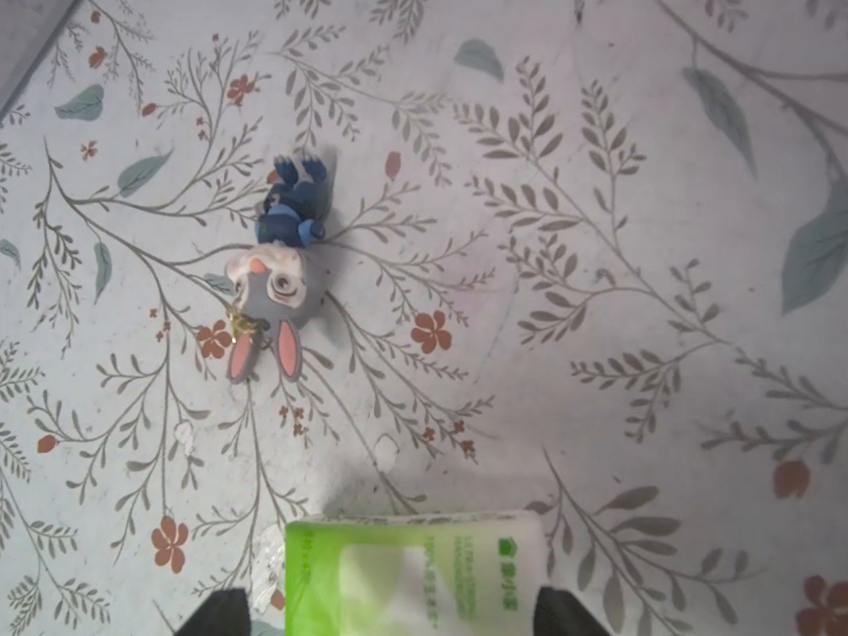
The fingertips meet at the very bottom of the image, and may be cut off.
Q: I'm trying to aim at the bunny keychain at pixel (273, 275) — tell me the sideways and up/down shift. No need to be exact.
A: The alignment correction needed for the bunny keychain at pixel (273, 275) in the tool frame is 4cm to the left and 5cm up.
Q: Determine the axial distance between the fingertips and the bunny keychain at pixel (273, 275). No need to be exact.
A: The forward distance from the fingertips along the tool axis to the bunny keychain at pixel (273, 275) is 8cm.
Q: Would you say the lone green pack at pixel (414, 630) is less than 4cm from the gripper's fingertips?
A: yes
